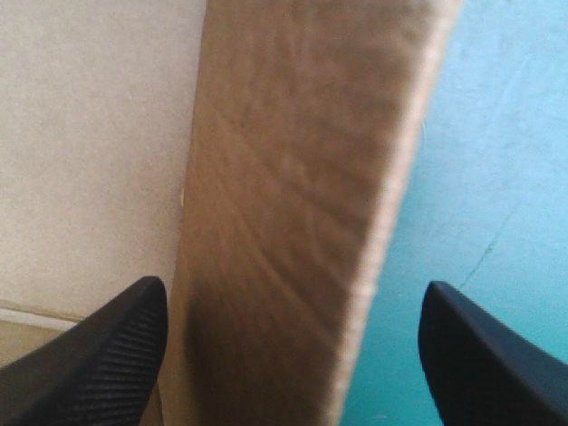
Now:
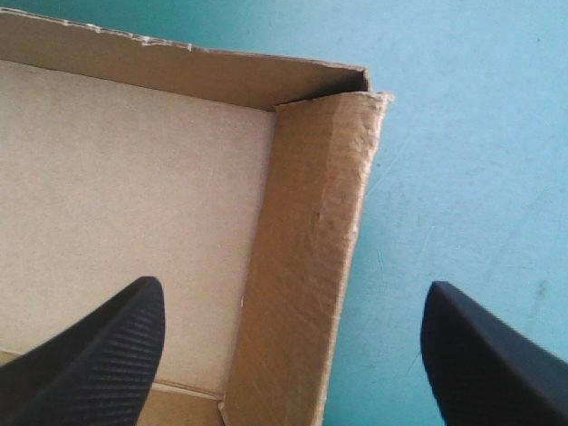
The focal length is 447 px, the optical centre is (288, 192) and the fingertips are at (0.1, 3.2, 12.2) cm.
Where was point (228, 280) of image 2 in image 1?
[155, 155]
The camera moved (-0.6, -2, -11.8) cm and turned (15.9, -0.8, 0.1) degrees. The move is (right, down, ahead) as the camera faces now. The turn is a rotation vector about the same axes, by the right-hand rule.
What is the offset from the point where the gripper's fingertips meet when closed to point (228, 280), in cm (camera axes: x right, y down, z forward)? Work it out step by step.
In image 1: (155, 155)
Lens distortion: small
Without the rotation = (155, 155) rotated by (-15.9, 0.8, -0.1) degrees = (160, 280)
Parallax in x = 160 - 228 = -68 px
Pixels from centre = 160 - 288 = -128 px
Depth = (focal length · move right - pixels from centre · move ahead) / parallax = (447 · (-0.6) - (-128) · (-11.8)) / (-68) = (-268.2 - 1510.4) / (-68) = -1778.6 / (-68) = 26.2 cm
Right of the camera = (x - centre x) · depth / focal length = (228 - 288) · 26.2 / 447 = -3.5 cm
Down from the camera = (y - centre y) · depth / focal length = (280 - 192) · 26.2 / 447 = 5.2 cm
From the fingertips = (right, down, depth) - fingertips = (-3.5, 5.2, 26.2) - (0.1, 3.2, 12.2) = (-3.6, 2.0, 14.0) cm
Would the fingertips close on that exact spot? no
